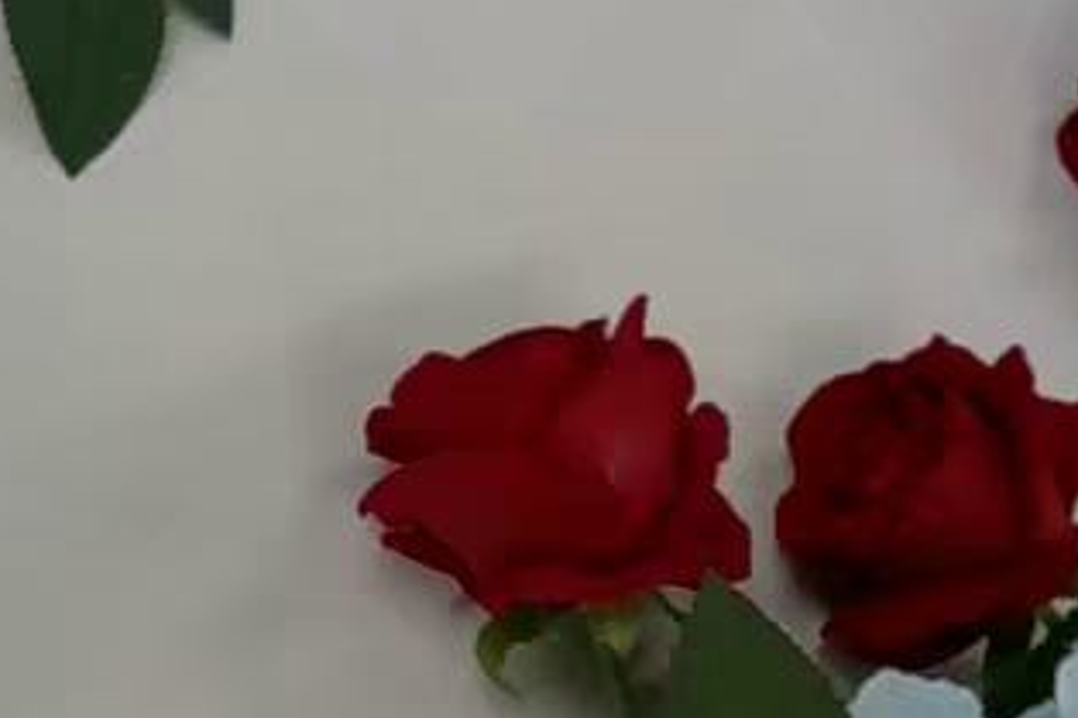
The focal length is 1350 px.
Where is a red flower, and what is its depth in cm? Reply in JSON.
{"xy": [544, 465], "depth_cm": 28.1}
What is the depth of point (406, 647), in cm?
32.3
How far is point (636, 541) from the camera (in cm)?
29.0
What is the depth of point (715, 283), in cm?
39.3
